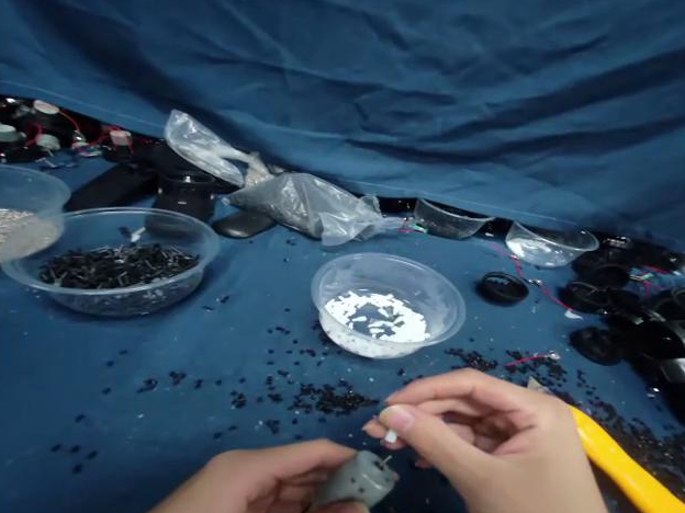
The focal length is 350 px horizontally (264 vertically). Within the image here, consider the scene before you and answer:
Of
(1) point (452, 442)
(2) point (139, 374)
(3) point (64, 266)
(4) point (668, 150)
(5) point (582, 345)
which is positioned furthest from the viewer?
(4) point (668, 150)

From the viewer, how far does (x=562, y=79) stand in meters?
0.377

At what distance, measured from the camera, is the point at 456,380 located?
0.543 ft

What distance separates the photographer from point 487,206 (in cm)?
50.3

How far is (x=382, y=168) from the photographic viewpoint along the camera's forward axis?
51.1cm

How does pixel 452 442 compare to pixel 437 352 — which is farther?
pixel 437 352

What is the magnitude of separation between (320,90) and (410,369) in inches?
17.53

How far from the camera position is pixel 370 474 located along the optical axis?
0.505 feet

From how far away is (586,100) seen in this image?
390mm

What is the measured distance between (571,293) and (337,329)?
330mm

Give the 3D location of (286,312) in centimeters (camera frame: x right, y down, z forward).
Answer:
(-5.1, 7.2, 34.6)

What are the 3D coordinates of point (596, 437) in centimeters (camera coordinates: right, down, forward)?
(19.9, 18.8, 25.4)

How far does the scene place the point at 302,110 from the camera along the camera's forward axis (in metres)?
0.471

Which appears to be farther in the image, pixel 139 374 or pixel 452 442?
pixel 139 374

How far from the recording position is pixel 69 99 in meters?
0.501

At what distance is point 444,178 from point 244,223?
0.962 ft

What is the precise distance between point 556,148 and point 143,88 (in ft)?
1.837

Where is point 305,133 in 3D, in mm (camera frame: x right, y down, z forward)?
(-48, -229, 495)

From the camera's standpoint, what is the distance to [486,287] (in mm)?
412

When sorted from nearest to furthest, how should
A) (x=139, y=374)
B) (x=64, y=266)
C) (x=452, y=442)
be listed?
1. (x=452, y=442)
2. (x=139, y=374)
3. (x=64, y=266)

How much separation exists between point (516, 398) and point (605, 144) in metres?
0.480

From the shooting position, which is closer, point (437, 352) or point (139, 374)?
point (139, 374)

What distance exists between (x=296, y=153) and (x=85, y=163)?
0.867ft
